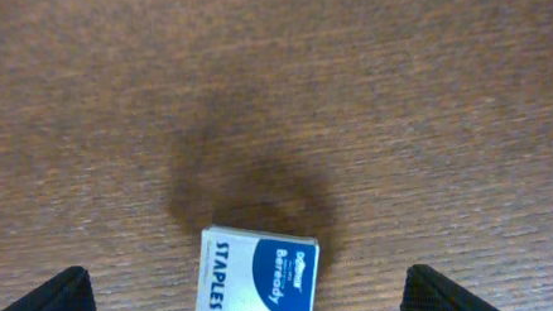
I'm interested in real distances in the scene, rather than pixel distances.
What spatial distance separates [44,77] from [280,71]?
0.077 meters

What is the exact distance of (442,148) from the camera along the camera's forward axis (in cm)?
12.3

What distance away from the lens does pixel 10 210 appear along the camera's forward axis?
12.7cm

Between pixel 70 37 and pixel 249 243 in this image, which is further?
pixel 70 37

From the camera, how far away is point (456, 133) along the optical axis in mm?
123

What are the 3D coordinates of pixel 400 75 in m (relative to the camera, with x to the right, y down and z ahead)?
(0.037, -0.024, 0.125)

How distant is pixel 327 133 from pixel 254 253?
0.042 m

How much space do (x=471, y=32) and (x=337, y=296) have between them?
3.46 inches

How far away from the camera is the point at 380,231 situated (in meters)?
0.122

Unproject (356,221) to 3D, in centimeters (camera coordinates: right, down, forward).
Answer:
(2.3, 1.9, 12.3)

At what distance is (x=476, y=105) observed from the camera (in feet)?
0.404

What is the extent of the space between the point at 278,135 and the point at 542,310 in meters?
0.089

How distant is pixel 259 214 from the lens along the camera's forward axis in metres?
0.124

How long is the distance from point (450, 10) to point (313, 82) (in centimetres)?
4.7

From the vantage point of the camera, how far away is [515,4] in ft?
0.408

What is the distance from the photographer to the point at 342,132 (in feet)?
0.408

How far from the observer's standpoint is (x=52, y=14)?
5.13 inches

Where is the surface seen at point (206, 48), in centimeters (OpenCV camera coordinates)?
(-2.2, -3.4, 12.7)

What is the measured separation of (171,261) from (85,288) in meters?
0.036
